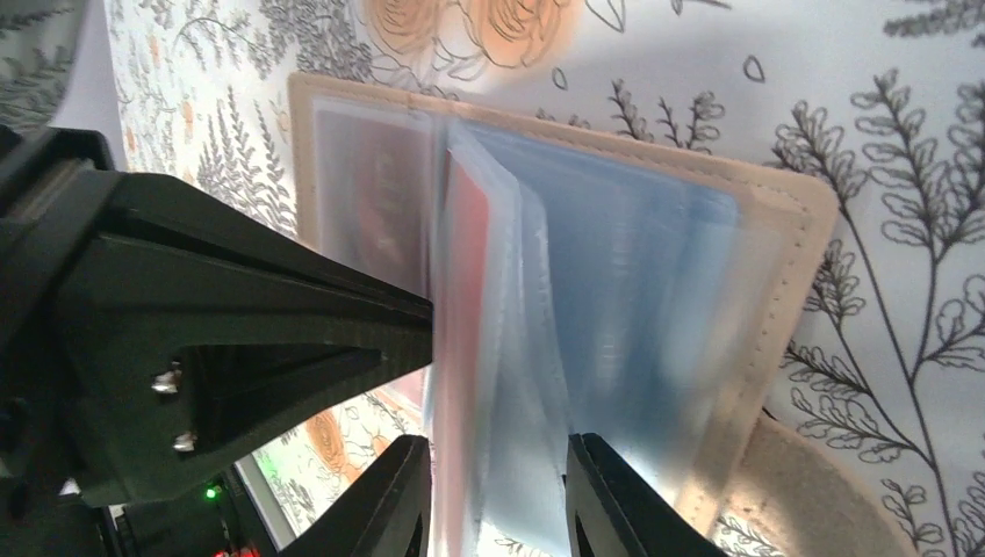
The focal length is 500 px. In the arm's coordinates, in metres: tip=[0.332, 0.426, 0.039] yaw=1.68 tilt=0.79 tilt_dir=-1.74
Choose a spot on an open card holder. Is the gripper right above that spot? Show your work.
Open card holder: at (790, 257)
Spot straight below the gripper: (571, 420)
Gap right in the image ≈ 0.037 m
Gap up in the image ≈ 0.040 m
Image right, in the arm's axes = (cos(yaw), sin(yaw)) = (cos(1.68), sin(1.68)) = (-0.109, 0.994)
Image up, in the arm's axes = (-sin(yaw), cos(yaw)) = (-0.994, -0.109)
Move = gap right × image right + gap up × image up = 0.037 × (-0.109, 0.994) + 0.040 × (-0.994, -0.109) = (-0.044, 0.032) m
Target = tip + move = (0.332, 0.426) + (-0.044, 0.032) = (0.288, 0.458) m
Distance to move = √((-0.044)² + 0.032²) = 0.054 m
Lined up (within 0.02 m)? 0.054 ≥ 0.02, so no
